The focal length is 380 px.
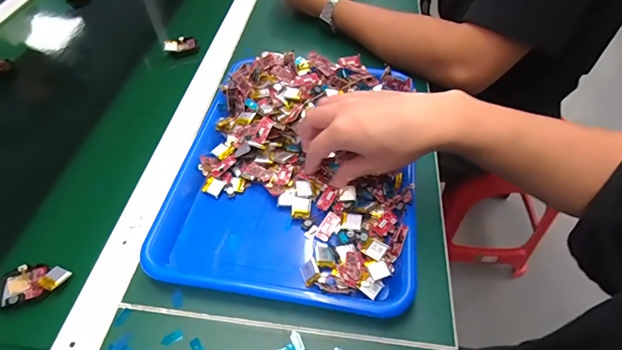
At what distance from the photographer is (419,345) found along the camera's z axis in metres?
0.320

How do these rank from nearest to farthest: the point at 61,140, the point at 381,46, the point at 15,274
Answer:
the point at 15,274
the point at 381,46
the point at 61,140

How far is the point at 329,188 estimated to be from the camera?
402 mm

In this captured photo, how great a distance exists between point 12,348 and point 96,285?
0.080m

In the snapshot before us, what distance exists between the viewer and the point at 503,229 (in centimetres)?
119.1

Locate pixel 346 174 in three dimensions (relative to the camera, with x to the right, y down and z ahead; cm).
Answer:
(3.7, 0.0, 38.7)

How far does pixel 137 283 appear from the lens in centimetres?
35.5

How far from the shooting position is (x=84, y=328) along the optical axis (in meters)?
0.327

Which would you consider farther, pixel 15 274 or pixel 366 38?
pixel 366 38

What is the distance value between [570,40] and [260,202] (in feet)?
1.810

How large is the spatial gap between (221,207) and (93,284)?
137 millimetres

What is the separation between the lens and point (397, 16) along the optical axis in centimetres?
53.3

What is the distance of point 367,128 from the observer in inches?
13.03

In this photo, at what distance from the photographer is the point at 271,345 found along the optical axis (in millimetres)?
320

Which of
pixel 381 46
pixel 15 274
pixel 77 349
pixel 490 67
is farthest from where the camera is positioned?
pixel 381 46

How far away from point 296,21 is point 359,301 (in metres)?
0.467

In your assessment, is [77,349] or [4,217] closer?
[77,349]

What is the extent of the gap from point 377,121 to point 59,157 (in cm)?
60.4

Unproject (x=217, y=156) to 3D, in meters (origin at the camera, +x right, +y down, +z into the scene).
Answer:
(-0.109, -0.021, 0.435)

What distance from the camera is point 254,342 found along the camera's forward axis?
0.322m

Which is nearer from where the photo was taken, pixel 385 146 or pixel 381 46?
pixel 385 146

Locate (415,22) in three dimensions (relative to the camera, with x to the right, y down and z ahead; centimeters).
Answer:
(14.4, -21.0, 52.0)

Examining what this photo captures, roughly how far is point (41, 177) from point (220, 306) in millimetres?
497
